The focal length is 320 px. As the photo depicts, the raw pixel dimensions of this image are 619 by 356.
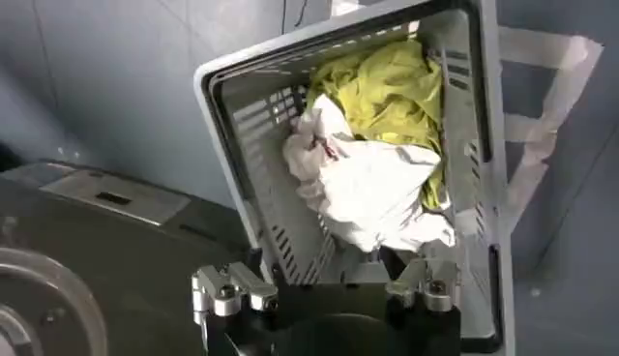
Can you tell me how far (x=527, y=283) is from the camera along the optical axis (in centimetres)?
59.5

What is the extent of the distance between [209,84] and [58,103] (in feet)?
2.282

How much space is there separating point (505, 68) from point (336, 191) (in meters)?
0.318

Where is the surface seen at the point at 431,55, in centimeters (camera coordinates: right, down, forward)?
(16.4, -17.1, 43.0)

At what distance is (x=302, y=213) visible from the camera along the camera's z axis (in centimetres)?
57.4

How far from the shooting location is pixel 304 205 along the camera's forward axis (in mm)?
584

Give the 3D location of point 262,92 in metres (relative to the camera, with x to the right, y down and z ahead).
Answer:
(-0.074, -0.138, 0.493)

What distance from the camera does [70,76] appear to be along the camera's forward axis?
768 millimetres

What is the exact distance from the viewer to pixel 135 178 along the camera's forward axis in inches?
33.02

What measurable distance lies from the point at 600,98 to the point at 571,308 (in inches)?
15.28

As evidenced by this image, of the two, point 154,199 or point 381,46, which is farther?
point 154,199

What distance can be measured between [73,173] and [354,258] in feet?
2.610

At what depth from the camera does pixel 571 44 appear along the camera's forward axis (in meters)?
0.435

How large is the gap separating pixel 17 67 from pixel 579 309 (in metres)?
1.370

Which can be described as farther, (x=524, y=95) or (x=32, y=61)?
(x=32, y=61)

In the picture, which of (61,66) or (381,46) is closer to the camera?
(381,46)

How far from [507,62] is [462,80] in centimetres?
15.8

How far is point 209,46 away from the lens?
625 millimetres

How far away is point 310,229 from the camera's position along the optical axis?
1.949 ft

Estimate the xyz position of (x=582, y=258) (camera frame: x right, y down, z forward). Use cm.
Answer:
(47.2, 13.3, 54.9)

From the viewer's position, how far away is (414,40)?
429 millimetres
